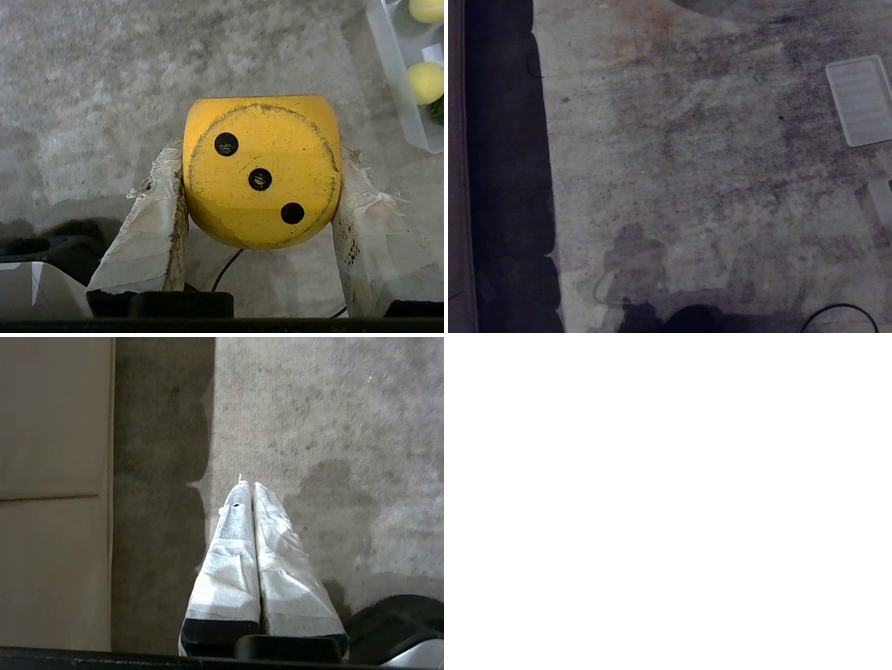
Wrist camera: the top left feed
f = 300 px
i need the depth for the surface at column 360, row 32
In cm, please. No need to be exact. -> 48 cm.
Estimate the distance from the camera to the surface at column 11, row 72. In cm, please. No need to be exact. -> 55 cm.
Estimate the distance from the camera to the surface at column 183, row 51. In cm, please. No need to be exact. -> 51 cm.
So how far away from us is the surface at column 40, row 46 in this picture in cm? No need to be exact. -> 54 cm.
